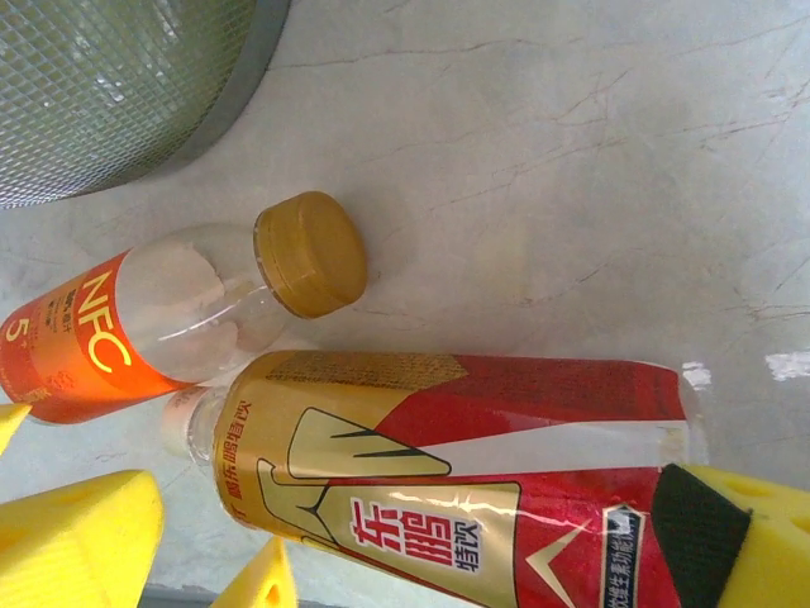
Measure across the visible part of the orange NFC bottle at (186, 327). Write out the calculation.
Actual span ≈ 5.3 cm
Opposite edges: (154, 242), (206, 379)
Span in pixels = sqrt((206 - 154)^2 + (379 - 242)^2) = 147 px
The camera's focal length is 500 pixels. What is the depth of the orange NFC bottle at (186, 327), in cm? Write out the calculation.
Depth = focal length * actual span / span in pixels = 500 * 5.3 / 147 = 18.0 cm
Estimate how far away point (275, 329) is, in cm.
18.9
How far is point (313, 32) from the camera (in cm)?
17.2
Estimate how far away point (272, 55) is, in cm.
18.0
